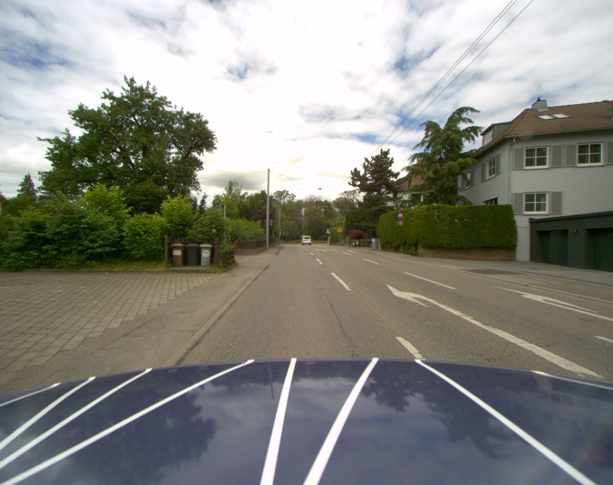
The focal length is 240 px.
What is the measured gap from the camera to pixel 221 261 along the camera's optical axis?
9490 millimetres

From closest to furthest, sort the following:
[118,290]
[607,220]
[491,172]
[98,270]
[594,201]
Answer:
[118,290]
[98,270]
[607,220]
[594,201]
[491,172]

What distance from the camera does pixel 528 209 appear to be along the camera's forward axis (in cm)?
2022

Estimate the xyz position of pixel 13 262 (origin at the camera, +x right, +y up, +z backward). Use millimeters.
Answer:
(-8876, -610, -6845)

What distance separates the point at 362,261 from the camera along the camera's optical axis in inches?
579

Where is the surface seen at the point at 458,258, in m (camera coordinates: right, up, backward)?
(10.30, -1.04, -17.05)

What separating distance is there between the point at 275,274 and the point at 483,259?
14.5 m

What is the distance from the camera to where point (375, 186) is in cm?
3120

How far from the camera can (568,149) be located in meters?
15.9

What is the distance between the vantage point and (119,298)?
19.0 ft

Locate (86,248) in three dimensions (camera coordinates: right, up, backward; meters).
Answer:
(-7.07, -0.19, -7.35)

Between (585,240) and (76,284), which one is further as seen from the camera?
(585,240)

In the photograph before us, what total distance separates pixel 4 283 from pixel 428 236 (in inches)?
778

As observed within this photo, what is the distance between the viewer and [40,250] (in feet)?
24.0

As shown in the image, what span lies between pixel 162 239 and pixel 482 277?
12.8 metres

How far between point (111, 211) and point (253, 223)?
14.2 m

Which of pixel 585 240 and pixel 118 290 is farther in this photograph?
pixel 585 240

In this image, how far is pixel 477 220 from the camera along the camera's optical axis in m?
16.4

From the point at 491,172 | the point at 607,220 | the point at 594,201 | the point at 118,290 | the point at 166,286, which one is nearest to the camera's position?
the point at 118,290

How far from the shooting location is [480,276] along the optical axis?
9821 millimetres

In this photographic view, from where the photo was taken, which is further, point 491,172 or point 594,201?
point 491,172

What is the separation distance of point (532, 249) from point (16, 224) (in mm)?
24938

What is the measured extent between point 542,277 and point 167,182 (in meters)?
19.9
